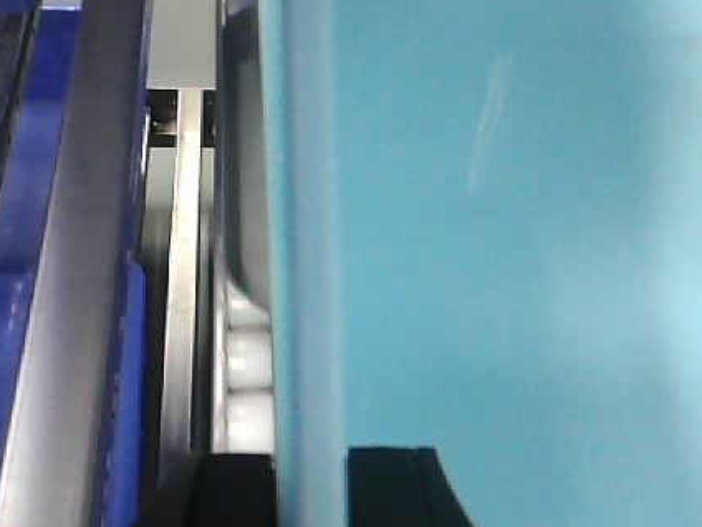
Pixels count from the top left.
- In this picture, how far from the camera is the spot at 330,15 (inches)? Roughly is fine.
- 10 inches.
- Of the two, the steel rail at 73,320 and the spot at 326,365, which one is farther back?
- The steel rail at 73,320.
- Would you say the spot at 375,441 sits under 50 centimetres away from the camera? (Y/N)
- Y.
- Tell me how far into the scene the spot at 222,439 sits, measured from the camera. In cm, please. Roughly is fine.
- 39 centimetres.
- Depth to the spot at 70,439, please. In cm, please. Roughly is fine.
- 32 centimetres.
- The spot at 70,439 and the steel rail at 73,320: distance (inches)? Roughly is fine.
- 2 inches.
